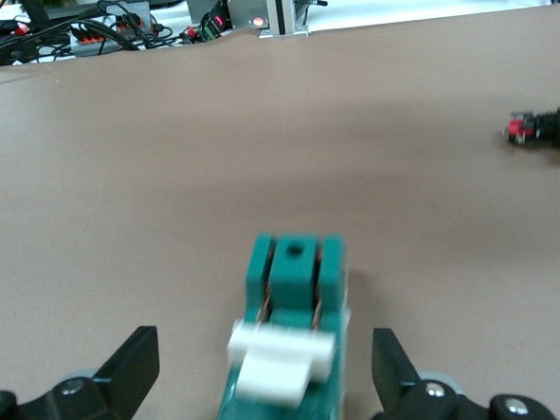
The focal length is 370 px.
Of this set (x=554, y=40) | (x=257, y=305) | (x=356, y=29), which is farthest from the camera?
(x=356, y=29)

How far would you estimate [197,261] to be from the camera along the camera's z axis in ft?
0.781

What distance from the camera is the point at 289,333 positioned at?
0.138 meters

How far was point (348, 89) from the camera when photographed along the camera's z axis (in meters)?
0.411

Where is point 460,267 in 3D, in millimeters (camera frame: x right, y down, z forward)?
(102, 33, 205)

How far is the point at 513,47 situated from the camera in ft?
1.447

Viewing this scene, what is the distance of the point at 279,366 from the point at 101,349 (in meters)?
0.118

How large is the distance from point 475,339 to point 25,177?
1.299 ft

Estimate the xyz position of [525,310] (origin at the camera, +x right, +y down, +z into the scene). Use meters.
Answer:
(0.123, 0.050, 0.180)

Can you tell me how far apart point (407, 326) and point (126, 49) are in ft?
2.300

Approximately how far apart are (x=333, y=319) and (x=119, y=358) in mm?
83

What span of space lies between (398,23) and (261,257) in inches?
22.08

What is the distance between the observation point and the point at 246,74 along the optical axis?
0.491 metres

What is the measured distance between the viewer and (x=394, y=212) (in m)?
0.248

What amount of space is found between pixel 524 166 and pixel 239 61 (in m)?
0.407

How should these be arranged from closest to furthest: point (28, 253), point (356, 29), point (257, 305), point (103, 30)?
1. point (257, 305)
2. point (28, 253)
3. point (356, 29)
4. point (103, 30)

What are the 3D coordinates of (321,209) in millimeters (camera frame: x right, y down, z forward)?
(30, -1, 260)

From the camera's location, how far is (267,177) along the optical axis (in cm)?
30.0

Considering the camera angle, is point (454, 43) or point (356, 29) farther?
point (356, 29)

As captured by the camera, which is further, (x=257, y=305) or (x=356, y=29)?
(x=356, y=29)

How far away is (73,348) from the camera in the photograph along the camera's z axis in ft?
0.657

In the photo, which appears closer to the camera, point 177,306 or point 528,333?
point 528,333

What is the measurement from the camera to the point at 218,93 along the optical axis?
1.481ft
